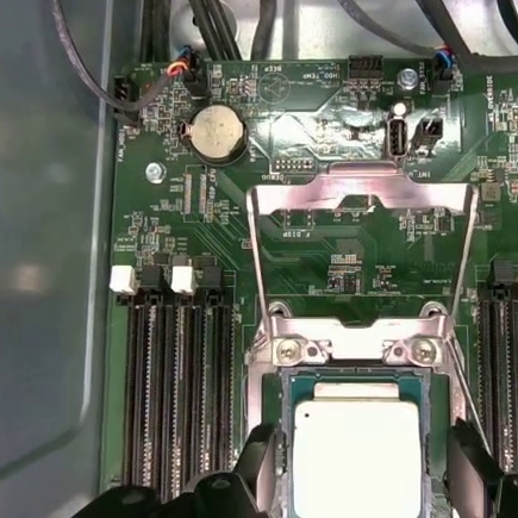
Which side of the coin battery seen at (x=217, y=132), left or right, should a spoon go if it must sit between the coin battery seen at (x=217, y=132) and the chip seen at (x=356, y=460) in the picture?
right
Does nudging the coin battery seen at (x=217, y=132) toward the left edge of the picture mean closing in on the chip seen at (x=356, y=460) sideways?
no
